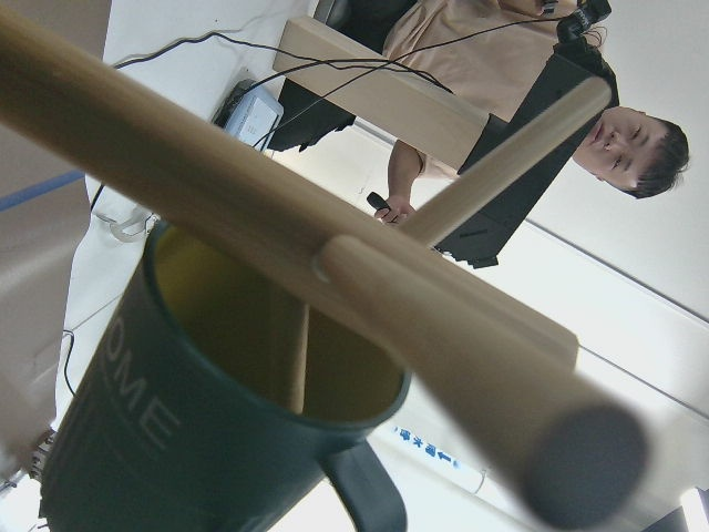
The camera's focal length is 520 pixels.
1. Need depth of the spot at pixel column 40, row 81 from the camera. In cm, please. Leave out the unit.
11.1
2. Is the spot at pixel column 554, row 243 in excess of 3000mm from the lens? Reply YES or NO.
NO.
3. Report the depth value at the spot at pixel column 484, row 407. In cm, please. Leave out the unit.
7.1
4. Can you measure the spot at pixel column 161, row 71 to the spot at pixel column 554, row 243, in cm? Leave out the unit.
199.1
